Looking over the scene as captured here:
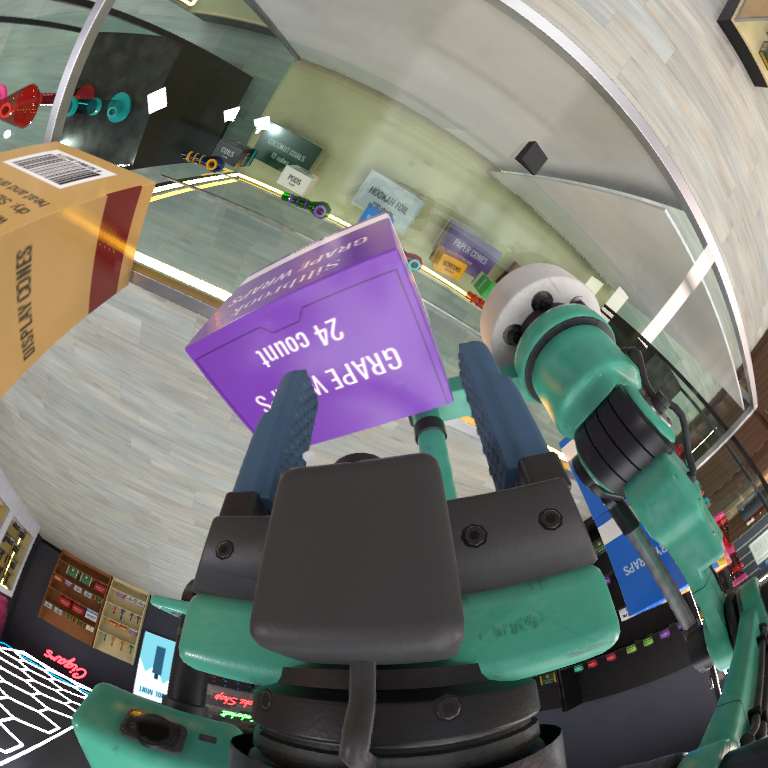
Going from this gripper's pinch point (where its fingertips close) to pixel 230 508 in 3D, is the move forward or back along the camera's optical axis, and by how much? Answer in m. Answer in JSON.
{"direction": "back", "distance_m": 0.055}

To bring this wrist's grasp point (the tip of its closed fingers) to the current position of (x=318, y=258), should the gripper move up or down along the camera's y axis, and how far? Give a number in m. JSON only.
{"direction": "up", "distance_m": 0.089}

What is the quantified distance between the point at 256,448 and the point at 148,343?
1.881m

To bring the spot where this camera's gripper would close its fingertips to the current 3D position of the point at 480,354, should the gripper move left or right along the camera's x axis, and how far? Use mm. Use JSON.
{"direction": "right", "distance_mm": 33}

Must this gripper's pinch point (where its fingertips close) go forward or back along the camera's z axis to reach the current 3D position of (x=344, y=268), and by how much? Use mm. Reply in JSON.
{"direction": "forward", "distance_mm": 47}

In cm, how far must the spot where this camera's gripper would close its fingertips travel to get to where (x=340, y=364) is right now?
9.0

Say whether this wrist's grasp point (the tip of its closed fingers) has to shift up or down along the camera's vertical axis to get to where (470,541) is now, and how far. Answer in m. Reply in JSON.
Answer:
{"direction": "down", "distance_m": 0.031}

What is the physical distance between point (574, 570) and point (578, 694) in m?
4.232

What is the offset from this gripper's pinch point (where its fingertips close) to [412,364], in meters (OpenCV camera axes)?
(0.018, -0.009, 0.087)

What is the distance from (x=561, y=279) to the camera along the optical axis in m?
0.292

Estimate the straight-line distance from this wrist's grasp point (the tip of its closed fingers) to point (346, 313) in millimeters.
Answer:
77

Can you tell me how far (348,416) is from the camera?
0.242 meters

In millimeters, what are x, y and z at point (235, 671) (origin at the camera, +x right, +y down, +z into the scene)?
(-25, 48, 36)

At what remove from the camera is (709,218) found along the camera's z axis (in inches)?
40.43

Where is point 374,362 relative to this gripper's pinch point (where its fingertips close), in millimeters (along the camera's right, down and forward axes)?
(-6, -10, 85)

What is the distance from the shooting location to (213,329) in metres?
0.200

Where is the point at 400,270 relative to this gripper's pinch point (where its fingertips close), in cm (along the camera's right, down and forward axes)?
(0.9, -5.9, 4.8)

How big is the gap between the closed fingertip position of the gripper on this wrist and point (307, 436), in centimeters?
3.8

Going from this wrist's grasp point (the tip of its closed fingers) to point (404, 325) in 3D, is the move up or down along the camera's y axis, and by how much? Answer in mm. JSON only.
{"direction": "up", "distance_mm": 32}

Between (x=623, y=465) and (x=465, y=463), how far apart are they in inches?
79.57
